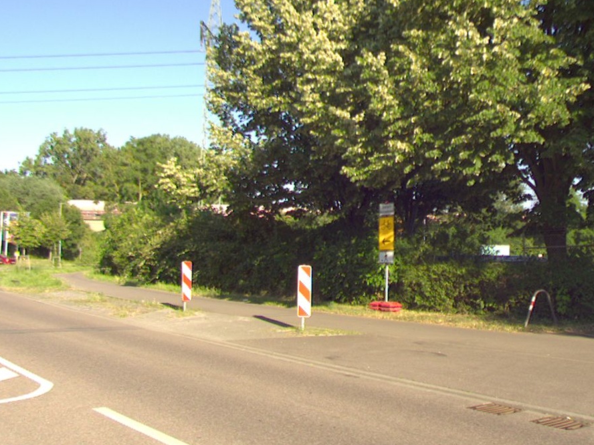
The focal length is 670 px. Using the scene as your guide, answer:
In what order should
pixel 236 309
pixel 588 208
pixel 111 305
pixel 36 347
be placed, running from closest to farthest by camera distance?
pixel 36 347 < pixel 588 208 < pixel 236 309 < pixel 111 305

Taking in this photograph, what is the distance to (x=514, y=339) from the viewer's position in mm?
11694

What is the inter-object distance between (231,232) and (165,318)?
10975 mm

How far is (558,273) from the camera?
14.3 meters

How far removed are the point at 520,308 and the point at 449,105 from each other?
4.97 metres

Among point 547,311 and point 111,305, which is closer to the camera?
point 547,311

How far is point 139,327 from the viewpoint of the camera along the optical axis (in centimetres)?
1503

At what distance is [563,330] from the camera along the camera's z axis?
1296 cm

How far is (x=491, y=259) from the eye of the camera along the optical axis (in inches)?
647

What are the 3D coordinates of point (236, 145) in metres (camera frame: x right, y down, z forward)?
(-1.96, -2.53, 23.06)

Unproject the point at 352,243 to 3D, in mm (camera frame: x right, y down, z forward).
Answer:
(1688, 619, 19851)

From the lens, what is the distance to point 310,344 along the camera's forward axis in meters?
11.8

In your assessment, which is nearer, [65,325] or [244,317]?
[65,325]

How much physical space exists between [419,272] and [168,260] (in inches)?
620

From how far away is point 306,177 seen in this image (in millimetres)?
21535

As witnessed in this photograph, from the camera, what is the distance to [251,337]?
12823 mm

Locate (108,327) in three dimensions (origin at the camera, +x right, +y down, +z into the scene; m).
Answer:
(-3.93, 2.19, 14.77)

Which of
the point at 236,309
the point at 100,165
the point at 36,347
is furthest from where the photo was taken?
the point at 100,165

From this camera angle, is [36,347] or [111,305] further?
[111,305]

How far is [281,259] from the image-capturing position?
2281 centimetres

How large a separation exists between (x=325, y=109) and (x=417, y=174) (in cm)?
326

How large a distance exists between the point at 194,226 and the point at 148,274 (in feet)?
23.1

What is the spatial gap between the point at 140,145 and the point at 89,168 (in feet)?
24.2
